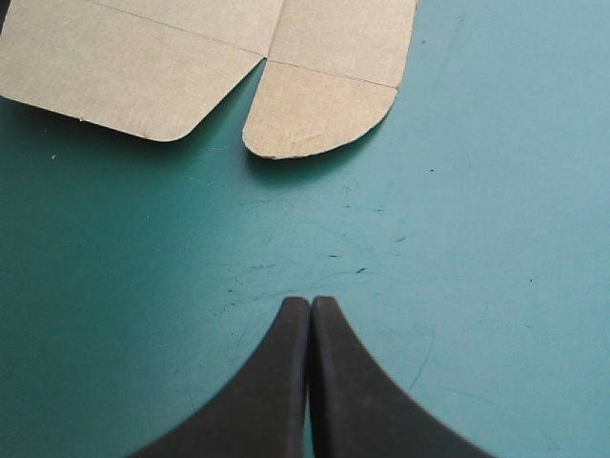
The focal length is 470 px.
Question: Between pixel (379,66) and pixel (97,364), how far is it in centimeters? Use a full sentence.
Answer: The segment joining pixel (97,364) and pixel (379,66) has a length of 26.3cm.

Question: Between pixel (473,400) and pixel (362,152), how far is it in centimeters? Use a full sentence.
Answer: The segment joining pixel (362,152) and pixel (473,400) has a length of 16.1cm.

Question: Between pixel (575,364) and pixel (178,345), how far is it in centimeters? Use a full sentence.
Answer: The segment joining pixel (178,345) and pixel (575,364) has a length of 22.4cm.

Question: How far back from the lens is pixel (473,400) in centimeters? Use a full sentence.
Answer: From the viewpoint of this photo, pixel (473,400) is 26.1cm away.

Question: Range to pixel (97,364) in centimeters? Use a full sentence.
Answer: Pixel (97,364) appears at a camera distance of 26.6cm.

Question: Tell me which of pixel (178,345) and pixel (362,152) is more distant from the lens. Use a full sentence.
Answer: Comparing pixel (362,152) and pixel (178,345), the more distant object is pixel (362,152).

